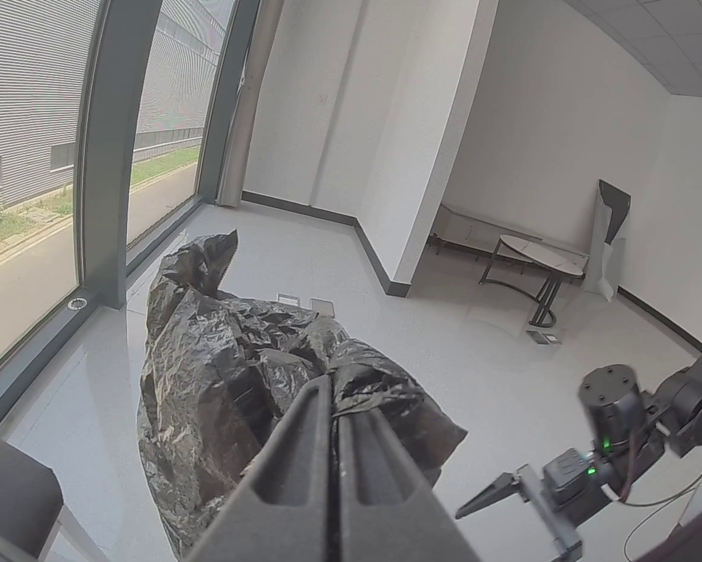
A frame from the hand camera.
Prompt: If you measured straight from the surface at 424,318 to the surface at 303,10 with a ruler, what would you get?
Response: Approx. 249.8 centimeters

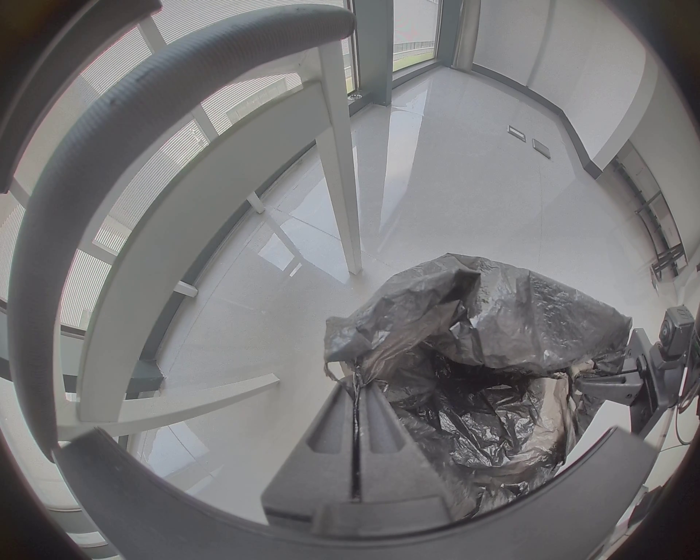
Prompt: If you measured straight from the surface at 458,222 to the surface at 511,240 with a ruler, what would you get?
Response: Approx. 18.6 centimeters

